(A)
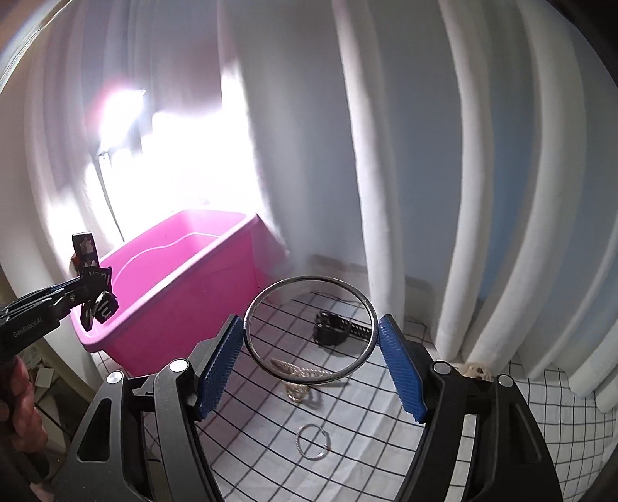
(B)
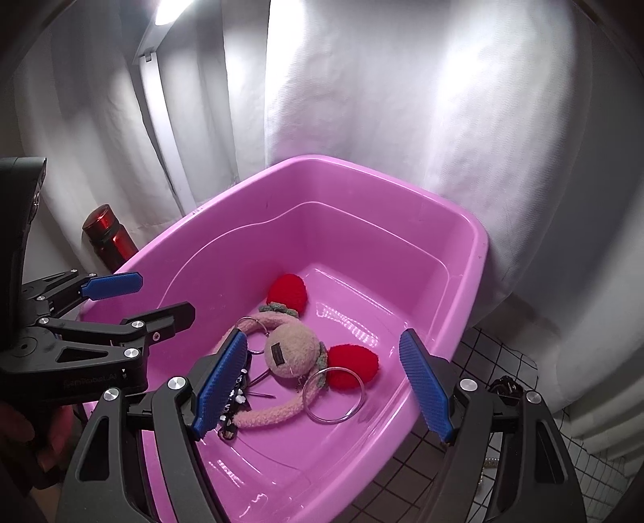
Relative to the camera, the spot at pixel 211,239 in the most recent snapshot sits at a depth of two hundred fifty-four millimetres.
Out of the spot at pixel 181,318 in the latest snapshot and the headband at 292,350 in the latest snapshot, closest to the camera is the spot at pixel 181,318 in the latest snapshot.
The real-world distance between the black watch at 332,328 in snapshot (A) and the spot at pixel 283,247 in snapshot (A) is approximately one hundred sixty-four millimetres.
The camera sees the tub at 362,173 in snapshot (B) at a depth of two hundred seventy millimetres.
